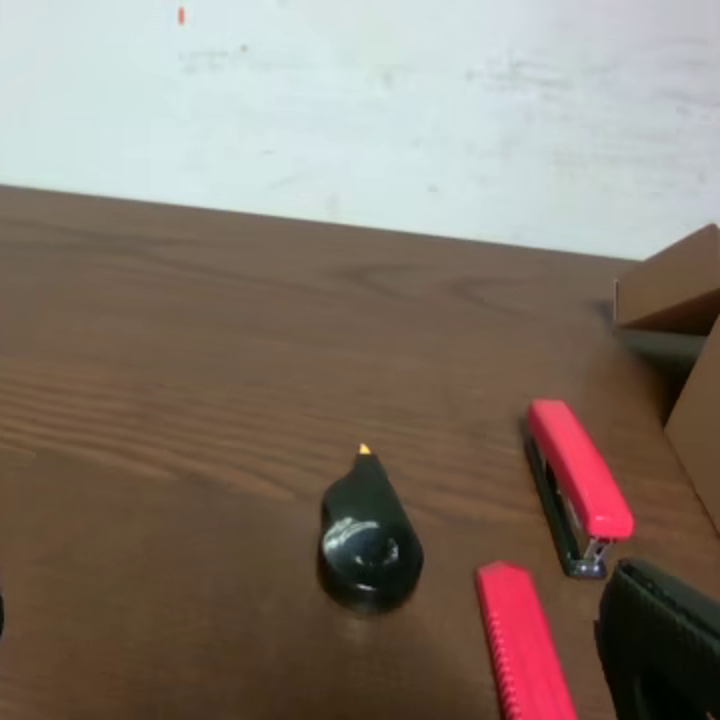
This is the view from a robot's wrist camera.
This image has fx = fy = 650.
Work out how far left or right the black bottle is from the claw.
[A] left 32 millimeters
[B] right 32 millimeters
[B]
How far should the end effector advance along its axis to be level with the black bottle?
[A] 302 millimeters
[B] 33 millimeters
[C] 144 millimeters
[D] 69 millimeters
[C]
